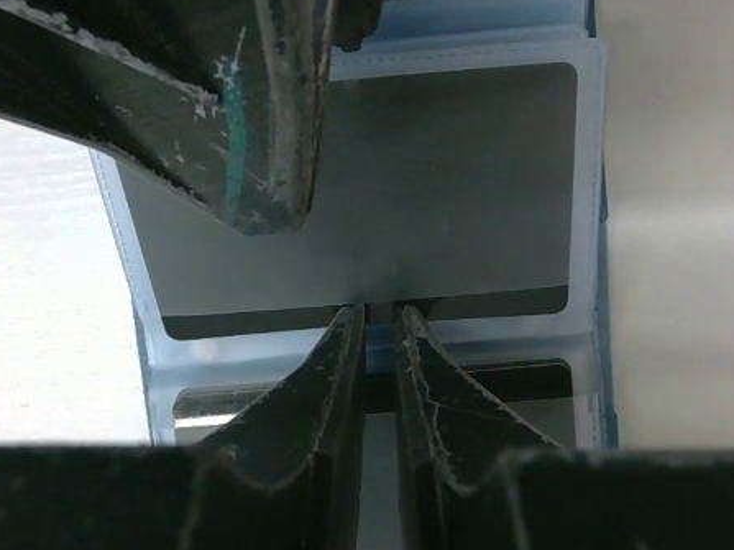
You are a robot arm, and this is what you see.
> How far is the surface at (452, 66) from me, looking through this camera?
Approximately 5.1 inches.
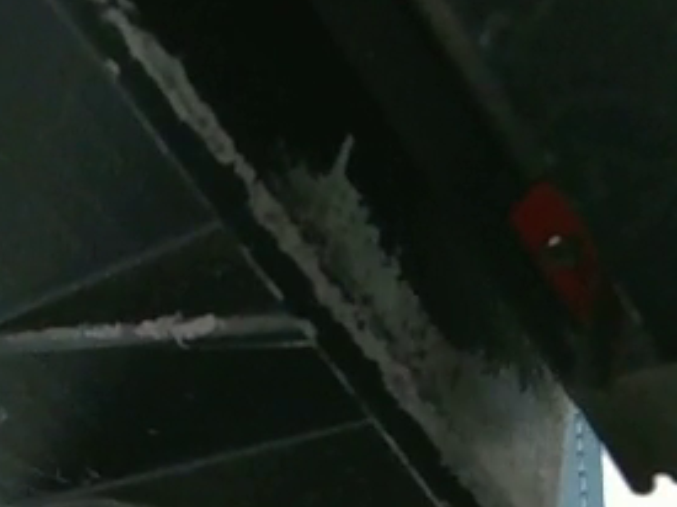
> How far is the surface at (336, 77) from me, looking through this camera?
Approximately 2.7 inches.
